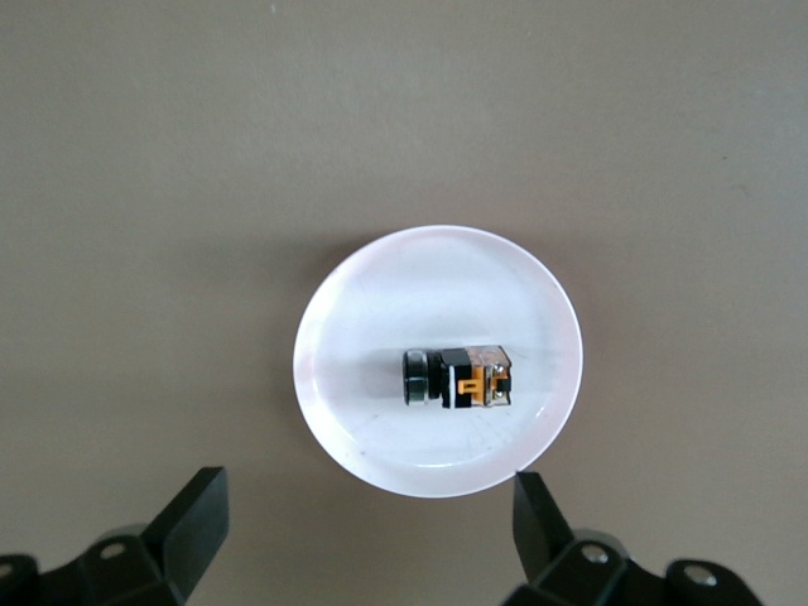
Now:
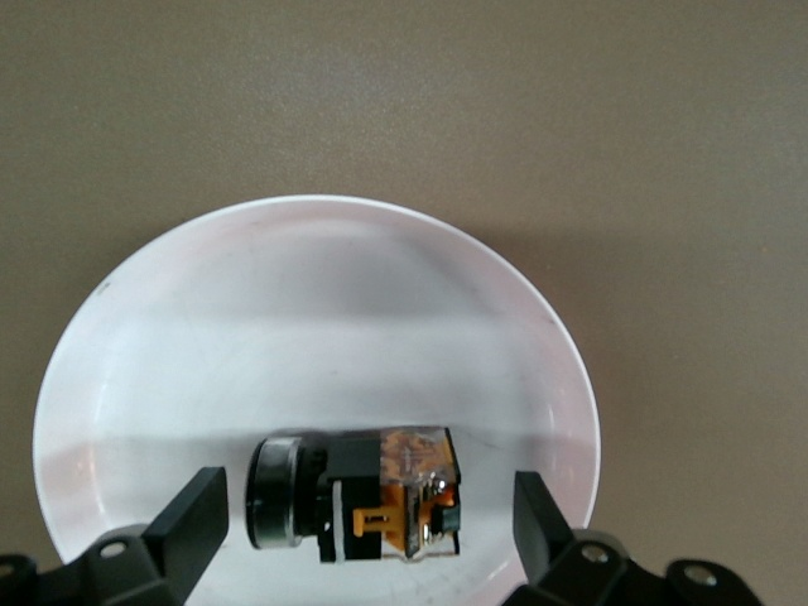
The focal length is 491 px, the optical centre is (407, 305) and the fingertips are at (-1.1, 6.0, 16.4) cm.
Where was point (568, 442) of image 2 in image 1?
[565, 354]
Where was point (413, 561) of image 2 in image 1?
[488, 407]
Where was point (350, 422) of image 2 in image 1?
[447, 343]
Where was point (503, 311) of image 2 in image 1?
[530, 281]
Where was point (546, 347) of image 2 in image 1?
[553, 302]
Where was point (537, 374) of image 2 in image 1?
[548, 316]
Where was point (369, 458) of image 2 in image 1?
[463, 357]
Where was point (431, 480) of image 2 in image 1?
[496, 365]
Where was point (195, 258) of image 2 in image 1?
[369, 260]
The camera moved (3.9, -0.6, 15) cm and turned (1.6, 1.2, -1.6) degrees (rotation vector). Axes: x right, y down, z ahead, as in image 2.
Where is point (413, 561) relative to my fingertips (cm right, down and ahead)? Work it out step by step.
Same point in image 1: (488, 407)
Lens distortion: small
With the camera's turn undone = (488, 407) rotated by (-1.6, -1.2, 1.6) degrees = (475, 423)
Disparity in y = 423 - 561 = -138 px
Pixels from centre = 423 - 305 = 118 px
Depth = (focal length * move down - pixels from centre * move ahead) / disparity = (491 * (-0.6) - 118 * 15) / (-138) = (-294.6 - 1770) / (-138) = -2064.6 / (-138) = 15.0 cm
Right of the camera = (x - centre x) * depth / focal length = (413 - 407) * 15.0 / 491 = 0.2 cm
Down from the camera = (y - centre y) * depth / focal length = (561 - 305) * 15.0 / 491 = 7.8 cm
From the fingertips = (right, down, depth) - fingertips = (0.2, 7.8, 15.0) - (-1.1, 6.0, 16.4) = (1.3, 1.8, -1.4) cm
Between the fingers? maybe
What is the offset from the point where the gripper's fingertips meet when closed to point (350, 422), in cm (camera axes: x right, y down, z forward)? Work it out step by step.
Same point in image 1: (447, 343)
Lens distortion: small
With the camera's turn undone = (447, 343) rotated by (-1.6, -1.2, 1.6) degrees = (435, 358)
Disparity in x = 435 - 350 = 85 px
Pixels from centre = 435 - 407 = 28 px
Depth = (focal length * move right - pixels from centre * move ahead) / disparity = (491 * 3.9 - 28 * 15) / 85 = (1914.9 - 420) / 85 = 1494.9 / 85 = 17.6 cm
Right of the camera = (x - centre x) * depth / focal length = (350 - 407) * 17.6 / 491 = -2.0 cm
Down from the camera = (y - centre y) * depth / focal length = (422 - 305) * 17.6 / 491 = 4.2 cm
From the fingertips = (right, down, depth) - fingertips = (-2.0, 4.2, 17.6) - (-1.1, 6.0, 16.4) = (-0.9, -1.8, 1.2) cm
Between the fingers? maybe
